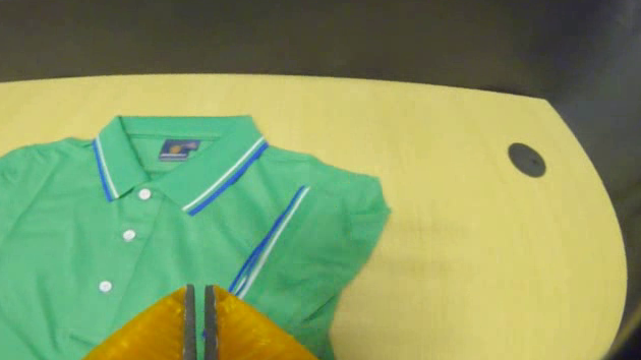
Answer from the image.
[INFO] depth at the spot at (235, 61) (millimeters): 349
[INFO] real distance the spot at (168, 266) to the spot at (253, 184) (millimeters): 101
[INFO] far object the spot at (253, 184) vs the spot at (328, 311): spot at (253, 184)
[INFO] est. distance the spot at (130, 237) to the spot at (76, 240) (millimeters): 47
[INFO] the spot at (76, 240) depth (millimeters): 194
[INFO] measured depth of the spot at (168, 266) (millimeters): 199
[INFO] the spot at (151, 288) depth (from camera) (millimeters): 185
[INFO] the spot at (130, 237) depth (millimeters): 207
